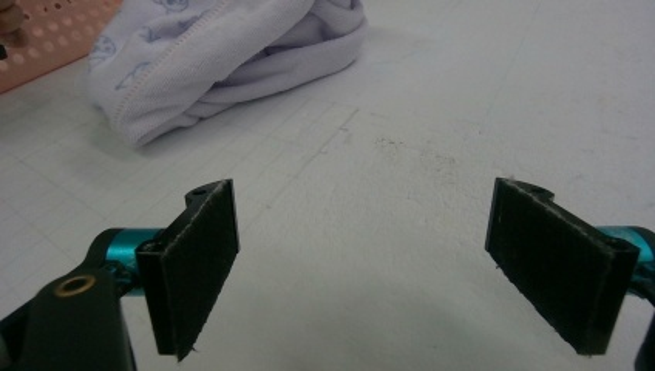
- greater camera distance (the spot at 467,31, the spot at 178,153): the spot at 467,31
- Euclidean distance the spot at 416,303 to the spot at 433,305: 0.006 metres
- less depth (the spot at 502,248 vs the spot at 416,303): the spot at 502,248
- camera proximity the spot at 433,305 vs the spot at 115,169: the spot at 433,305
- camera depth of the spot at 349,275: 0.138 metres
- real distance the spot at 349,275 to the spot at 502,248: 0.064 metres
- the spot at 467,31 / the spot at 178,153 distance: 0.255 metres
